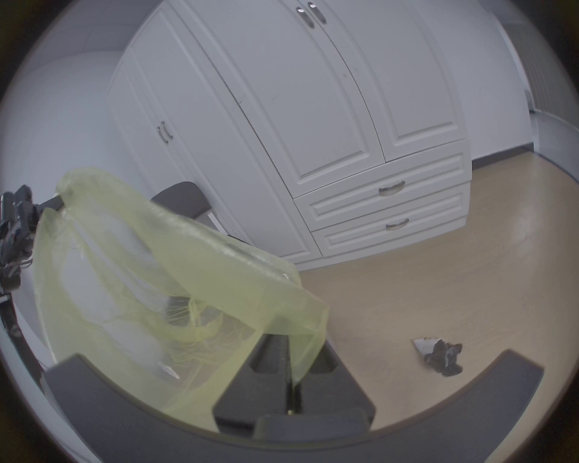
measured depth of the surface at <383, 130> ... 43.4 centimeters
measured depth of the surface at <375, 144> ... 46.8 centimeters
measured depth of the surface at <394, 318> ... 46.8 centimeters
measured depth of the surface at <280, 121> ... 48.9 centimeters
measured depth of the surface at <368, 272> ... 69.8 centimeters
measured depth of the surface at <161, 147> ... 61.0 centimeters
